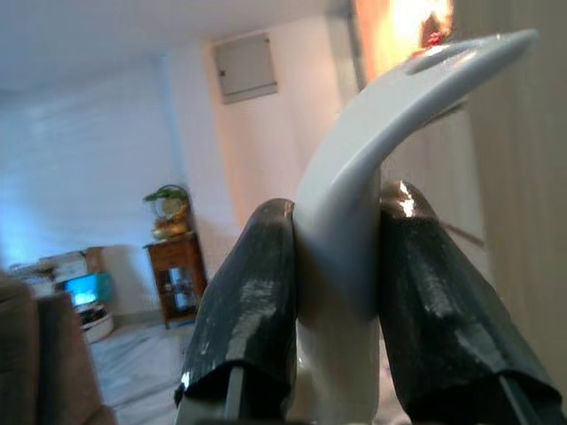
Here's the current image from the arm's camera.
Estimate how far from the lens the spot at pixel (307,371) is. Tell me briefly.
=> Maybe 9.2 centimetres.
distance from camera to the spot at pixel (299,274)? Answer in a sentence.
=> I'd estimate 7.8 centimetres.
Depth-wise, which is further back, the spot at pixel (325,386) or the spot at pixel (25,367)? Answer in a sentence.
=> The spot at pixel (25,367) is the farther one.
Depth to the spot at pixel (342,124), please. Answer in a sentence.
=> The spot at pixel (342,124) sits about 7.7 centimetres away.
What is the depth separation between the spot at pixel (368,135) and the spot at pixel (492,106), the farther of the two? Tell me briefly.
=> Estimated 74.7 centimetres.
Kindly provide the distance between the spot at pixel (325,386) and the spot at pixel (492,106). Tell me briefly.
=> Straight line: 89.3 centimetres.
